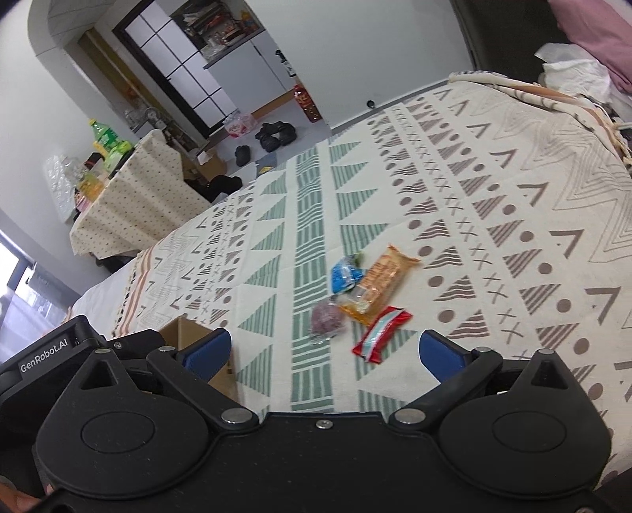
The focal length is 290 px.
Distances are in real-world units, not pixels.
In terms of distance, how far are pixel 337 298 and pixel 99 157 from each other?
5.867 ft

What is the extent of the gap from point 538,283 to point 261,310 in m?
0.358

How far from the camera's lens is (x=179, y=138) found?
9.331 feet

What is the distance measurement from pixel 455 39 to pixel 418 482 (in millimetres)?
1726

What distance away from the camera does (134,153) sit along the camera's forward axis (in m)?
0.830

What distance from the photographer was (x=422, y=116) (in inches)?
19.36

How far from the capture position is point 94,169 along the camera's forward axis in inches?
37.82

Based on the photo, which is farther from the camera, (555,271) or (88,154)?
(88,154)

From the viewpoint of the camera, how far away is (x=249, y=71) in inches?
85.48

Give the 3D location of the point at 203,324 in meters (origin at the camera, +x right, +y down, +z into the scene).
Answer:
(-0.208, 0.112, 0.473)

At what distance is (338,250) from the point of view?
413 millimetres

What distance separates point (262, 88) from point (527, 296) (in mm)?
2718

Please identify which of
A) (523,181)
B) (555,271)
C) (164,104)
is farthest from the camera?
(164,104)

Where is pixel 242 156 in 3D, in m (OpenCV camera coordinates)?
(-0.587, -0.744, 1.984)

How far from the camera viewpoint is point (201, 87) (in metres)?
2.624

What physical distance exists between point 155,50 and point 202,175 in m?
1.872

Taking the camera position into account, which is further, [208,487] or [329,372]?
[329,372]

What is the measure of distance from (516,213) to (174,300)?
24.75 inches

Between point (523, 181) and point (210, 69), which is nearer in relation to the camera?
point (523, 181)

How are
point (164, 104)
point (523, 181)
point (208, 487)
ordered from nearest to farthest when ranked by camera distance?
1. point (208, 487)
2. point (523, 181)
3. point (164, 104)

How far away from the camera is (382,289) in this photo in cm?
31.2

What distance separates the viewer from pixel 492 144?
36.5 centimetres

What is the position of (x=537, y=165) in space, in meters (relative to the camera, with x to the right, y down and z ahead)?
(0.281, -0.123, 0.299)
